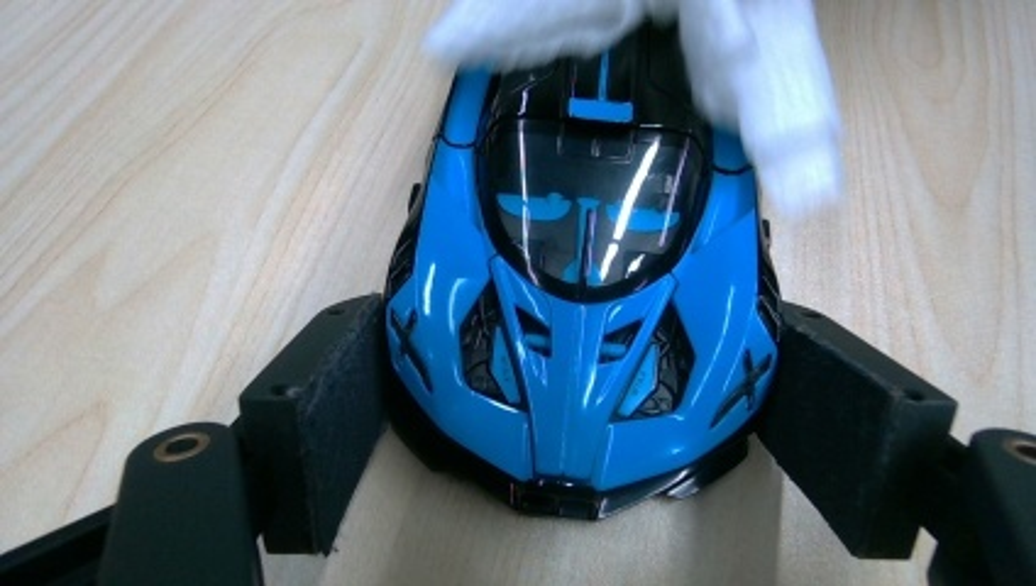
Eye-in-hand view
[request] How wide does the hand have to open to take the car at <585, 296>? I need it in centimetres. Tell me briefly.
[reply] Just about 6.1 centimeters.
